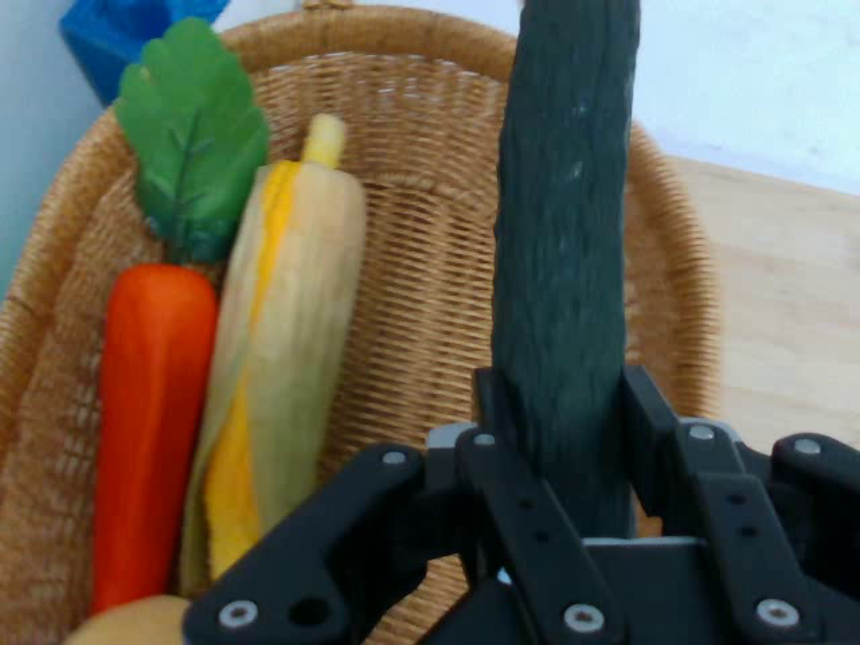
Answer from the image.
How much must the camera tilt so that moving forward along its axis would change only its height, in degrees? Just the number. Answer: 23
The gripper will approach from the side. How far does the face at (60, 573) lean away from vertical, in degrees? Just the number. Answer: 37
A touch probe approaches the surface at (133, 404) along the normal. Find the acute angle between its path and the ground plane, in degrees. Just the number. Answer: 70
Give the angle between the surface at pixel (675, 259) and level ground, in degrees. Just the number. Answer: 74
